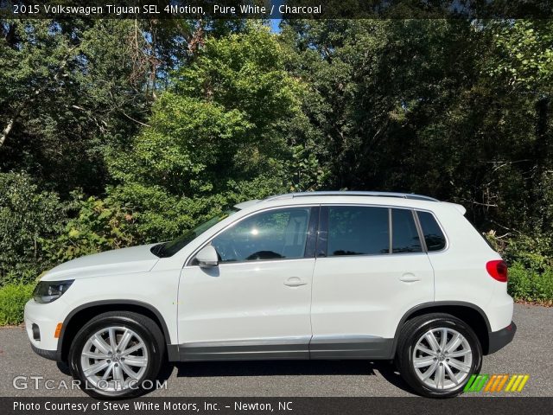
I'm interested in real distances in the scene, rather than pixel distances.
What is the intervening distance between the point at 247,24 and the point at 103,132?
5849mm

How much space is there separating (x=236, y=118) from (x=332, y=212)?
4.05m

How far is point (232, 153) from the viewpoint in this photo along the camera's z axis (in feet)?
26.0

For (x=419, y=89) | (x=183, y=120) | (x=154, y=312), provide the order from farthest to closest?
(x=419, y=89)
(x=183, y=120)
(x=154, y=312)

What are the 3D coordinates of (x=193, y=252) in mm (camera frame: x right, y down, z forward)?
(-705, 387, 3543)

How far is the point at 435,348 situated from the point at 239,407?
1742 mm

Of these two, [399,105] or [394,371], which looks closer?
[394,371]

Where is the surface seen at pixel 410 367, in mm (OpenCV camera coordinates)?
(1148, 1370, 3547)

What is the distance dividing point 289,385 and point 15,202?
6.29m

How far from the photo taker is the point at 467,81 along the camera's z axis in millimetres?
12516

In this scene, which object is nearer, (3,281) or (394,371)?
(394,371)

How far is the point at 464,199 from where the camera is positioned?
519 inches

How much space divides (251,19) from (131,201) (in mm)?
4650

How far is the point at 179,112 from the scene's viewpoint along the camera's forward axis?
7.34 metres

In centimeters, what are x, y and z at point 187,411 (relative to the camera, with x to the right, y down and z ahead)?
(-72, 164, 334)

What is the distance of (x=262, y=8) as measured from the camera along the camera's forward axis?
10312 millimetres

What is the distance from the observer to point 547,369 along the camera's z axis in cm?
413

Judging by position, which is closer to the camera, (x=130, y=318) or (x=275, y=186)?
(x=130, y=318)

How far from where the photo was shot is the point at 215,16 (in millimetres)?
9359

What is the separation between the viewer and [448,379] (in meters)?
3.60

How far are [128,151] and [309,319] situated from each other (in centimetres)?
768

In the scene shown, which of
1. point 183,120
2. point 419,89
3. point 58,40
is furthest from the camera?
point 419,89

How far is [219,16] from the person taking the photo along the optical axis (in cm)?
933
